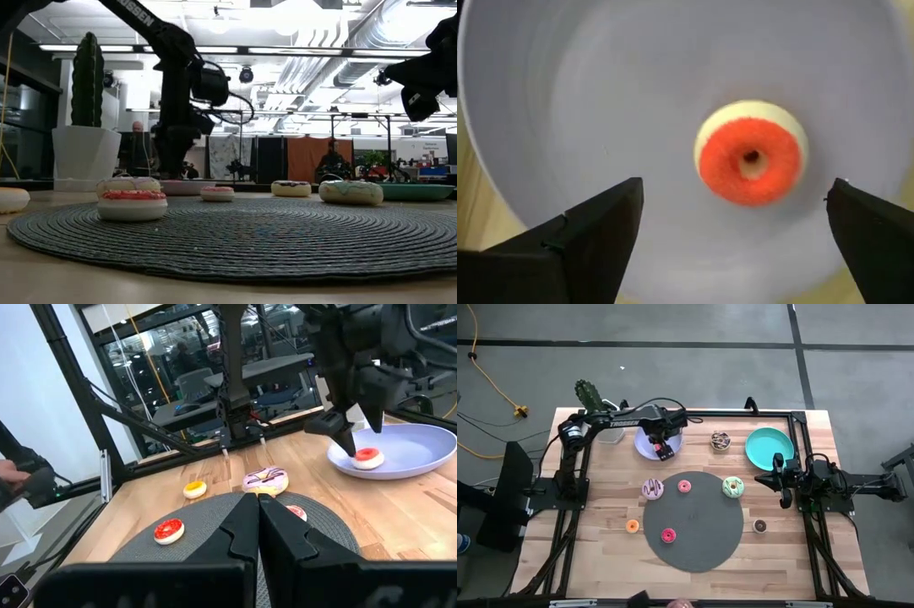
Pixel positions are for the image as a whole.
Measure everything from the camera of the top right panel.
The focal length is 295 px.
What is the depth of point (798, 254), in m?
0.14
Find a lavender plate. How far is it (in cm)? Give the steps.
Position in the image: (603, 87)
Endpoints: (471, 141), (913, 141)
Size in pixels = 913 - 471 = 442 px
True size ≈ 19.9 cm
Distance from the camera = focal length × true size / size in pixels = 295 × 19.9 / 442 = 13.3 cm
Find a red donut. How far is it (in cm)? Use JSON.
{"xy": [752, 155], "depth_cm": 12.3}
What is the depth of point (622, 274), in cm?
8.9
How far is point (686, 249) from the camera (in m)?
0.16
